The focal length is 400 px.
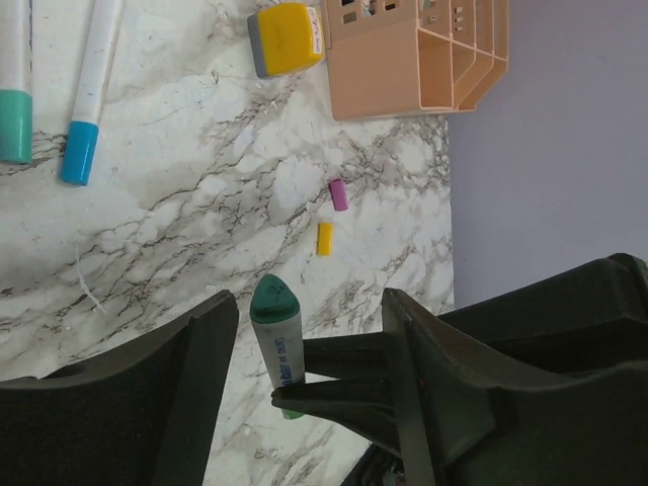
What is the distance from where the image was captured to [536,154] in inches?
23.58

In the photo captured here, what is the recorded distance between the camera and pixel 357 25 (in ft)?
1.111

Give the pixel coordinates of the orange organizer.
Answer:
(405, 71)

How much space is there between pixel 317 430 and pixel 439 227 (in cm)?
37.0

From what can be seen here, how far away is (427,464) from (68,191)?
205 mm

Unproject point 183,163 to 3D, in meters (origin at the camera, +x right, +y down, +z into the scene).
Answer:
(-0.091, -0.054, 0.251)

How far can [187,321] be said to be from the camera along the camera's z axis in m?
0.107

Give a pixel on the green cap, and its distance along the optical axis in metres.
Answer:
(275, 305), 0.103 metres

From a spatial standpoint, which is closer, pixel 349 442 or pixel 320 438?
pixel 320 438

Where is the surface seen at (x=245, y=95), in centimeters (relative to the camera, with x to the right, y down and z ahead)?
(-6.0, -11.2, 28.9)

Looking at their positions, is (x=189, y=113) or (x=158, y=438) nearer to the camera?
(x=158, y=438)

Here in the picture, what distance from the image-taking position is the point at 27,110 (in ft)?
0.576

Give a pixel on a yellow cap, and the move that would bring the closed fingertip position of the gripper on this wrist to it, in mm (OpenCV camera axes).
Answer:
[325, 238], offset (5, -28, 221)

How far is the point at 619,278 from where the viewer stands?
0.119m

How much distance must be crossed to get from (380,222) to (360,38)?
20.0 cm

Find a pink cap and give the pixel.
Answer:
(338, 193)

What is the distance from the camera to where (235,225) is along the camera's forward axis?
290mm

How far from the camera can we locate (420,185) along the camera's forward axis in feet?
1.830

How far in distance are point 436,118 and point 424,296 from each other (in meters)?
0.266

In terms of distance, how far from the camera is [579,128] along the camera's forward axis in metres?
0.559

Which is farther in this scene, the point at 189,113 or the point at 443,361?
the point at 189,113
